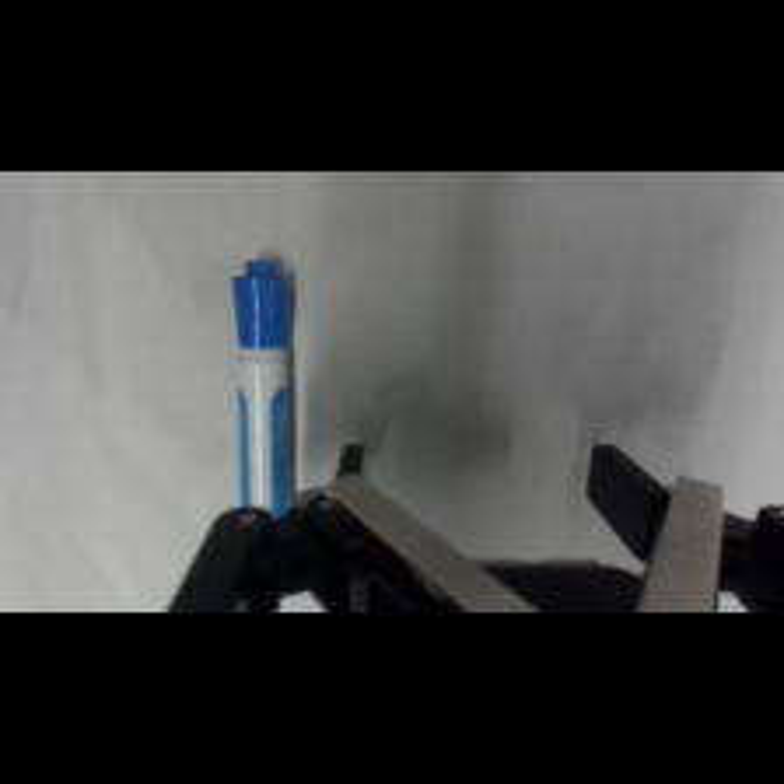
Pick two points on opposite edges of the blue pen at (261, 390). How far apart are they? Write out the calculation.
Physical size ≈ 1.6 cm
Edges: (239, 390), (288, 390)
Apparent size = 288 - 239 = 49 px
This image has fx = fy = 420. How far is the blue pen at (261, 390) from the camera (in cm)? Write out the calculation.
Depth = focal length × physical size / apparent size = 420 × 1.6 / 49 = 13.7 cm
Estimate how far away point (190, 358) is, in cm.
16.0
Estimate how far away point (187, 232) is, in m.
0.150
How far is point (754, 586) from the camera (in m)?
0.100
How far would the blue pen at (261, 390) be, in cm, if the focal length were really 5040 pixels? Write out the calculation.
Depth = focal length × physical size / apparent size = 5040 × 1.6 / 49 = 164.6 cm
